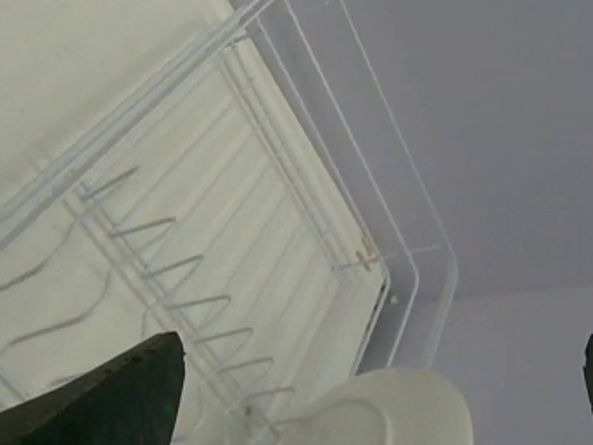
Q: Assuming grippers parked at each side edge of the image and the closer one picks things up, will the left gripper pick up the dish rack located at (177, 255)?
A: yes
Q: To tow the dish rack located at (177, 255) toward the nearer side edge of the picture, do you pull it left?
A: yes
